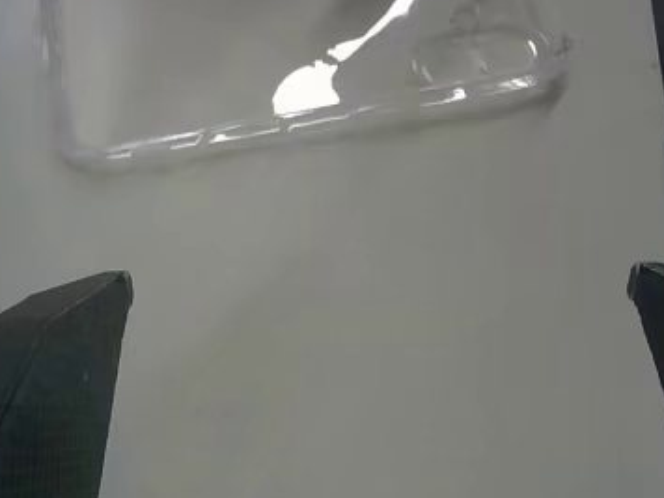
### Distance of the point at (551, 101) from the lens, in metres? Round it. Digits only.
0.23

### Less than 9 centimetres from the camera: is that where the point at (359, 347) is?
No

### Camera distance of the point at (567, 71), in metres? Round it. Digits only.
0.23

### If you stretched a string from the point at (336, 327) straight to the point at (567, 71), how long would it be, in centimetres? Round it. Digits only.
11

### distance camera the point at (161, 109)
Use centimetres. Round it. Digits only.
22

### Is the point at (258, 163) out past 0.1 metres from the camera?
Yes

